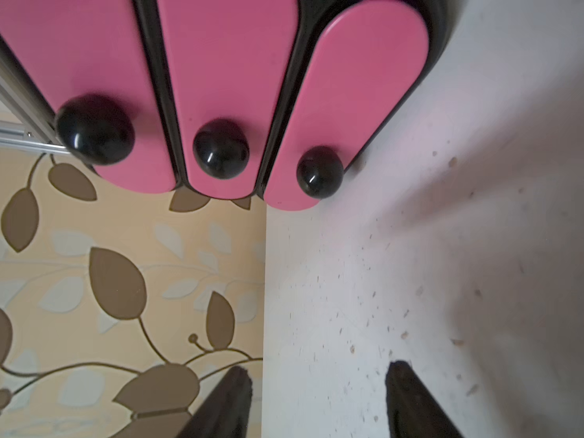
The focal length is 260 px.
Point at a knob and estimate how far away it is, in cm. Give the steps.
Pixel: (93, 125)
Edge pixels: (72, 153), (118, 106)
Apparent span = √((118 − 72)² + (153 − 106)²) = 66 px
Real span ≈ 3.0 cm
Depth = focal length × real span ÷ apparent span = 260 × 3.0 ÷ 66 = 11.8 cm
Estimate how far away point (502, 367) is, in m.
0.089
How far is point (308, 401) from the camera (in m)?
0.251
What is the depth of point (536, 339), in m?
0.080
